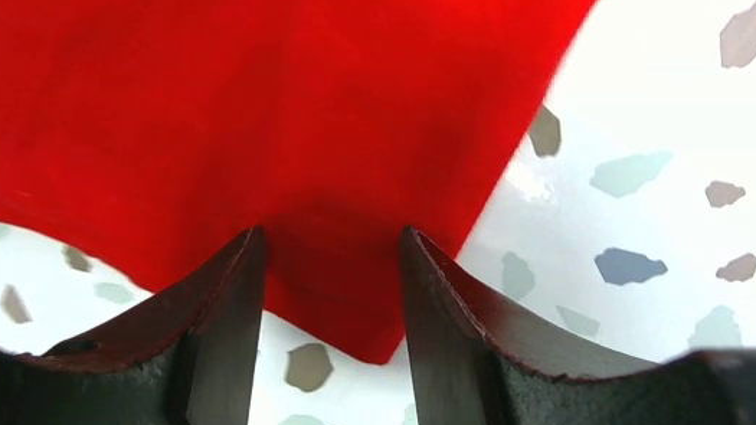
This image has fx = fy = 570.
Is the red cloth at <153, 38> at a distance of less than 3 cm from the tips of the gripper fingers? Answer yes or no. No.
